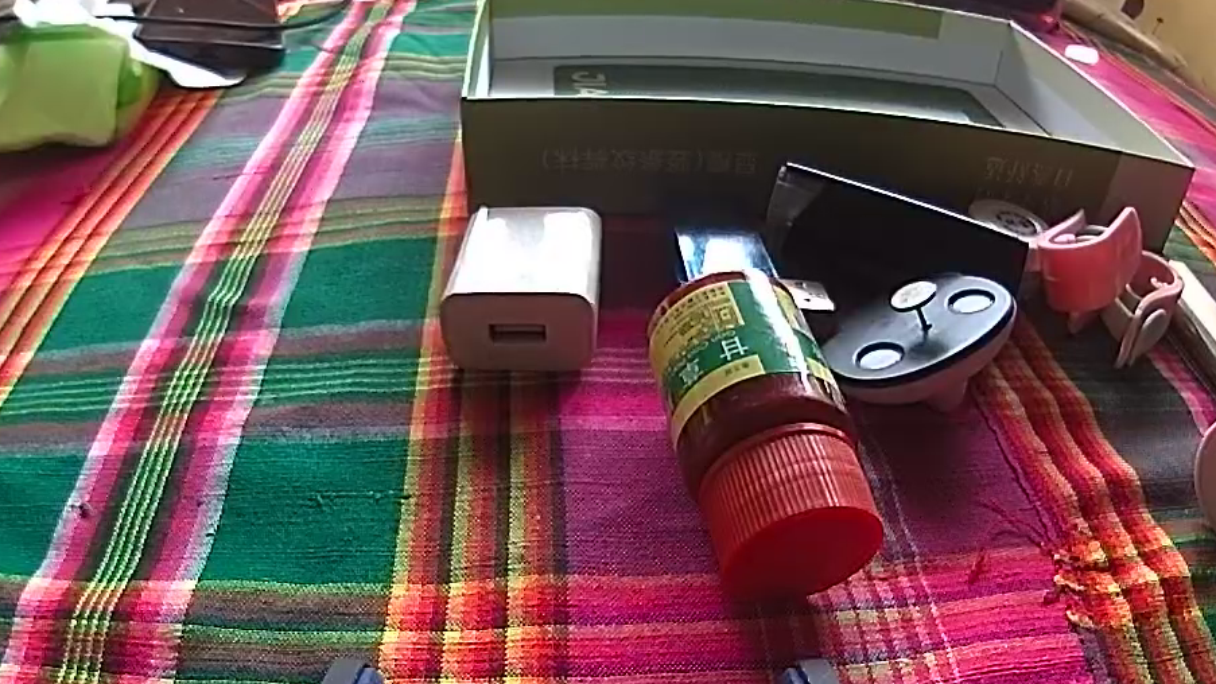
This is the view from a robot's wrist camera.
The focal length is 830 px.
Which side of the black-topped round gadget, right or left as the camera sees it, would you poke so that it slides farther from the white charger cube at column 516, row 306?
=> left
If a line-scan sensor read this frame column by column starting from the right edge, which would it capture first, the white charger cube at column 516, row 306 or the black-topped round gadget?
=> the black-topped round gadget
